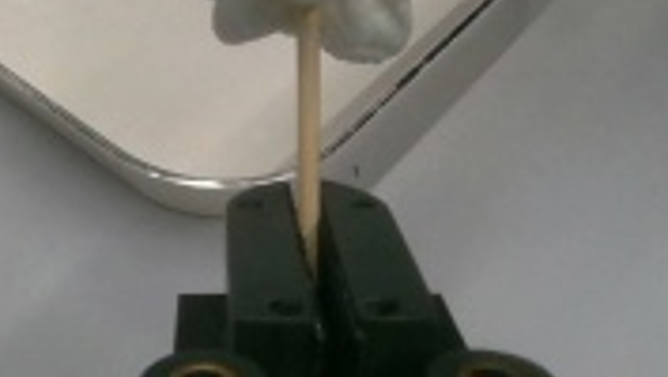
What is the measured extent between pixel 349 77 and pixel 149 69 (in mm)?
47

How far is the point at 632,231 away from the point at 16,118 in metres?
0.14

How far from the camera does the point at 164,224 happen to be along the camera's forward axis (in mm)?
163

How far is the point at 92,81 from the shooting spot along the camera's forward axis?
18.2 centimetres

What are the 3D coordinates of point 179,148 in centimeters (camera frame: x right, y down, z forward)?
(-3.4, -0.9, 17.4)

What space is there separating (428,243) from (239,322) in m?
0.10

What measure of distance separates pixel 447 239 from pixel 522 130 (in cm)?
4.0

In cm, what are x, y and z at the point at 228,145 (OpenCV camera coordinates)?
(-2.3, -0.9, 17.7)

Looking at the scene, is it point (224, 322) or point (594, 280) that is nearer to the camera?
point (224, 322)

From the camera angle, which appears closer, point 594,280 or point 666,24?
point 594,280

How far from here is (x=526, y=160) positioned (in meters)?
0.19

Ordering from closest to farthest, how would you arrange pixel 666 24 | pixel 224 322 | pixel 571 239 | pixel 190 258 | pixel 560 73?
pixel 224 322 → pixel 190 258 → pixel 571 239 → pixel 560 73 → pixel 666 24

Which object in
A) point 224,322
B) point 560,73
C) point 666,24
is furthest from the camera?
point 666,24

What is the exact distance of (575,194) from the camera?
0.618 feet

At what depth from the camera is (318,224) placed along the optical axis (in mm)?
92

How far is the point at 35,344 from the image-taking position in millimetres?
141

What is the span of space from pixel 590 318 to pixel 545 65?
0.07 m

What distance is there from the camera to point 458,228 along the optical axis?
0.18 metres

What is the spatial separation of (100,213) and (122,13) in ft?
0.20

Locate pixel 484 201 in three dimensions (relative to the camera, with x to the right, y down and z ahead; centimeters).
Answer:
(3.1, 0.3, 18.2)

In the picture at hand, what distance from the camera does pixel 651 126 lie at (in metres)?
0.21

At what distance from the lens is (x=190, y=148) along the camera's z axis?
0.17 meters

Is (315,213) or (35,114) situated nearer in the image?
(315,213)
